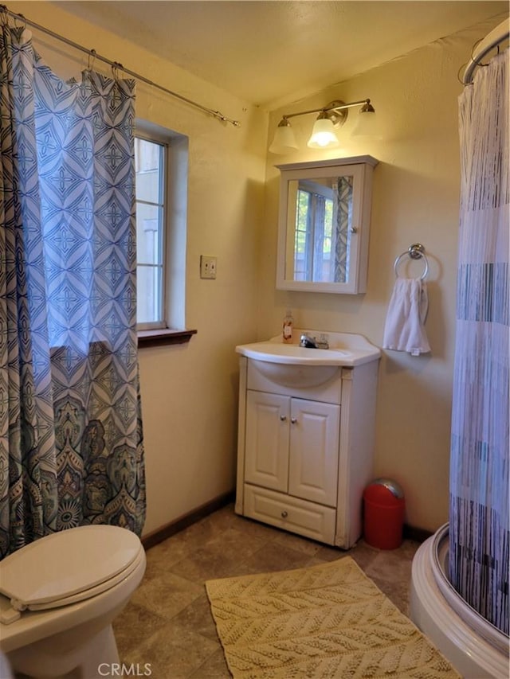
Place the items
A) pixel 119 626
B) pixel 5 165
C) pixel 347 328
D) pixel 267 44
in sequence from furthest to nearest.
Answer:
1. pixel 347 328
2. pixel 267 44
3. pixel 119 626
4. pixel 5 165

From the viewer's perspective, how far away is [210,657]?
5.35 ft

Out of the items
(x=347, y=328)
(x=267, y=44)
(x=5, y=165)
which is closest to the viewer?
(x=5, y=165)

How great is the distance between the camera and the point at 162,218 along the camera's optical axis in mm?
2355

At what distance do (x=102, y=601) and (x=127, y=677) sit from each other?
0.43 metres

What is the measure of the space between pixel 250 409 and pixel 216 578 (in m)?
0.80

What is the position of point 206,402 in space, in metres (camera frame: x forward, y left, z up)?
(2.58, 0.25, -0.33)

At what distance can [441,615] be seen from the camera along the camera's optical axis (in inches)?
62.6

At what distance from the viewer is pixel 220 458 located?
2.71 meters

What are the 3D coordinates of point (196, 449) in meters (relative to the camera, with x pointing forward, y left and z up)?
(2.53, 0.30, -0.56)

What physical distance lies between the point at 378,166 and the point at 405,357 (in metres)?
0.95

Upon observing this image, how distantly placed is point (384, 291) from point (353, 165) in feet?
2.07

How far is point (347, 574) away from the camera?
210cm

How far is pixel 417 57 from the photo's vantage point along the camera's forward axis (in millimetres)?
2299

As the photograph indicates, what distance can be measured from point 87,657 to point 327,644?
2.60ft

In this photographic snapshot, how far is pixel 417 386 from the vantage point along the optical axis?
2395 millimetres

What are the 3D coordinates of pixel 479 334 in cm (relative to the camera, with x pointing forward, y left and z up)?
(156, -70, 2)

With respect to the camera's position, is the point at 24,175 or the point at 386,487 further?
the point at 386,487

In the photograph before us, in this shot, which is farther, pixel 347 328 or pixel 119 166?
pixel 347 328

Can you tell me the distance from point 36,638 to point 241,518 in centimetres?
147

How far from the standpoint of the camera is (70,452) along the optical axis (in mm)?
1783

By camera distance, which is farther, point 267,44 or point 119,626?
point 267,44

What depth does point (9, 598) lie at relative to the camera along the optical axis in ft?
4.21
